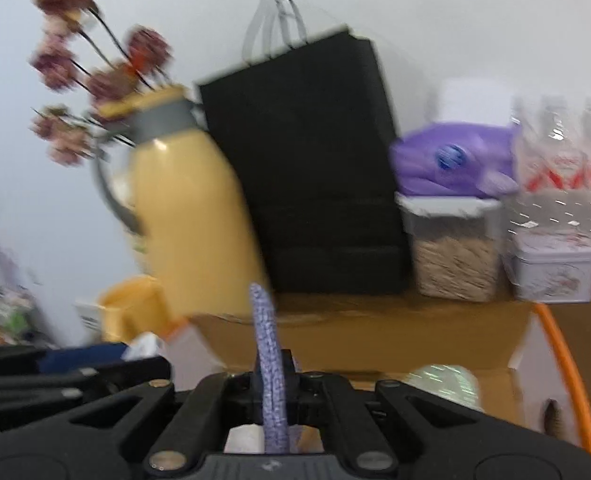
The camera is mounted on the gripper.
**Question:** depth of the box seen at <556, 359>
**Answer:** The camera depth at the box seen at <556, 359> is 16.8 centimetres.

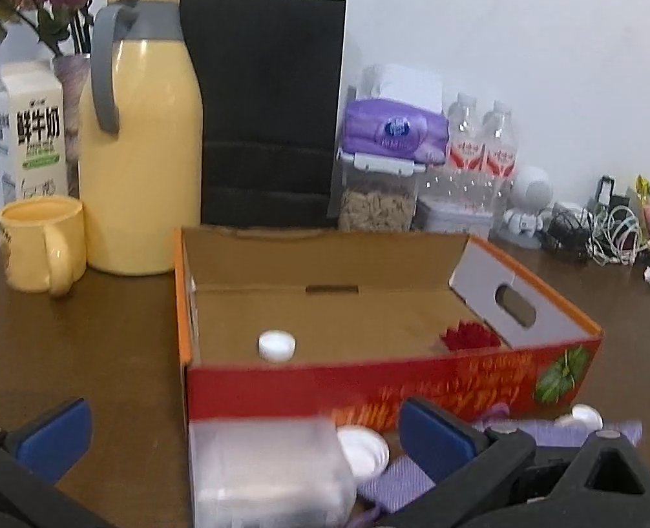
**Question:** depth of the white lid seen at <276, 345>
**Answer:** The camera depth at the white lid seen at <276, 345> is 38.8 centimetres.

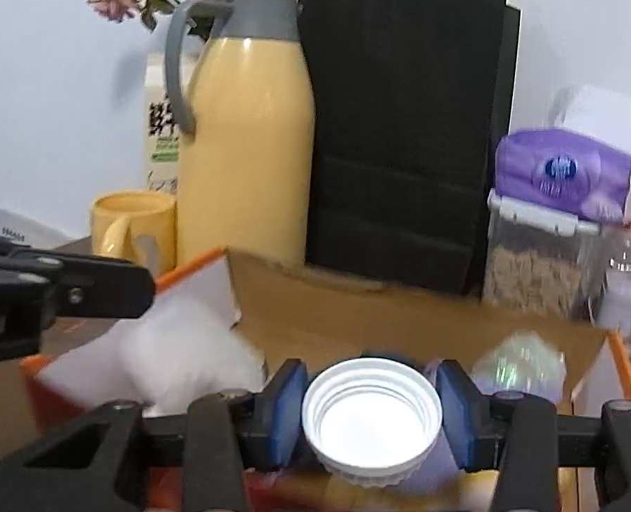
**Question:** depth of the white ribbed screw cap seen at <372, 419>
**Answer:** The camera depth at the white ribbed screw cap seen at <372, 419> is 12.9 centimetres.

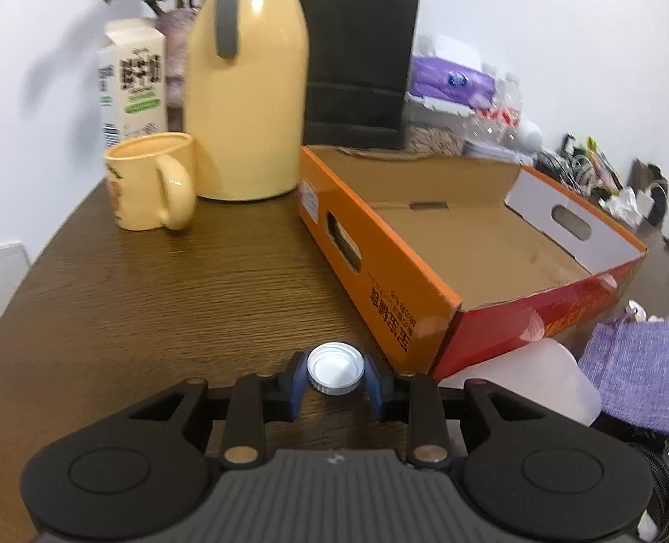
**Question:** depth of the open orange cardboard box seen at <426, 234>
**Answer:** The camera depth at the open orange cardboard box seen at <426, 234> is 31.9 centimetres.

